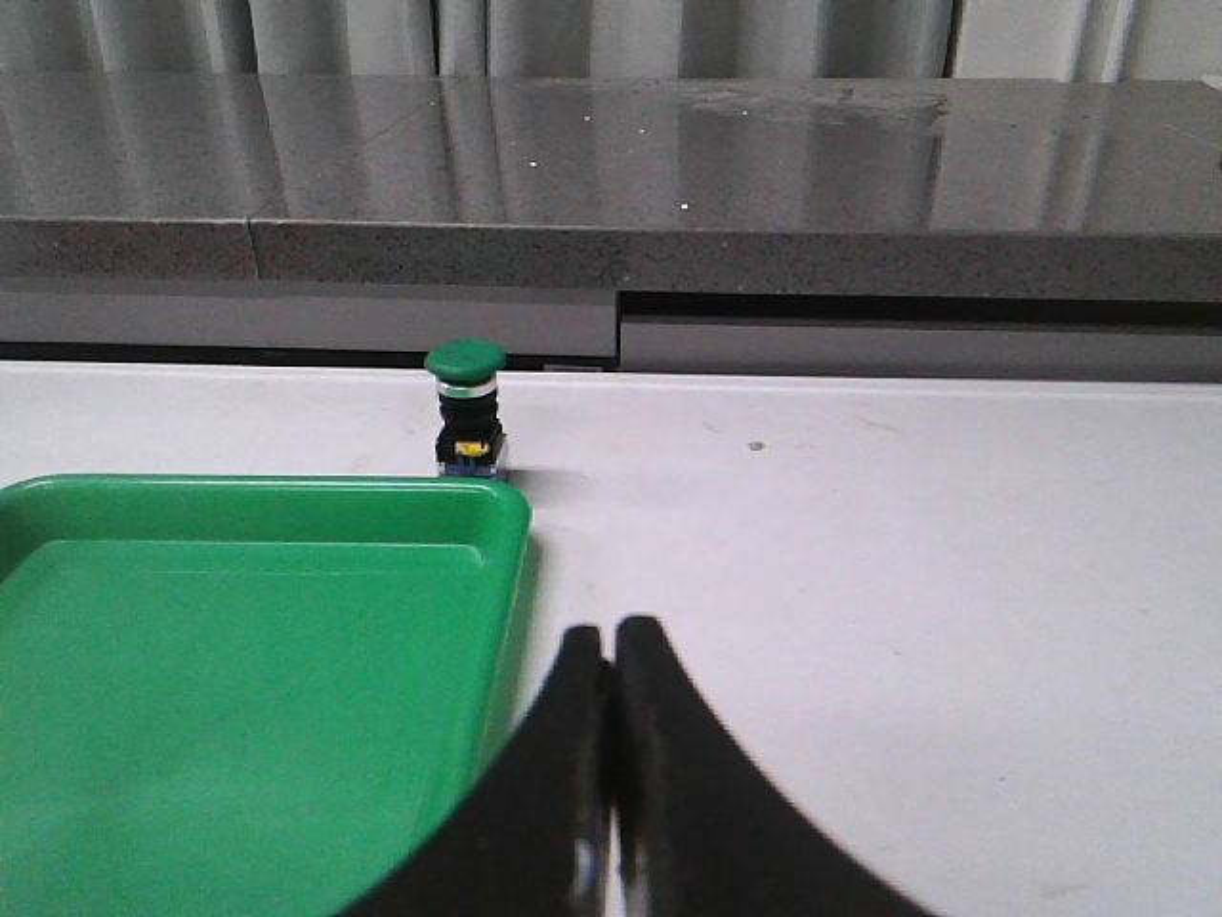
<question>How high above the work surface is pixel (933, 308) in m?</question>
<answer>0.040m</answer>
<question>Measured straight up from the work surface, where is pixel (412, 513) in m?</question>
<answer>0.017m</answer>
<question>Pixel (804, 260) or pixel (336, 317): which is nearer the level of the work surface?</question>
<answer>Pixel (336, 317)</answer>
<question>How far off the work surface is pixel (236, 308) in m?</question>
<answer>0.034m</answer>
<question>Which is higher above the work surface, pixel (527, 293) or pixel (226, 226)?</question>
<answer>Pixel (226, 226)</answer>
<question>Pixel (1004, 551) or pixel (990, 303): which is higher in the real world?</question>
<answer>Pixel (990, 303)</answer>
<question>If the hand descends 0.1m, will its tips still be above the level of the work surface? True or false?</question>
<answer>True</answer>
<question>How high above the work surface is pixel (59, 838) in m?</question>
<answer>0.000m</answer>
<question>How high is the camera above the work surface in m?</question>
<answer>0.262m</answer>
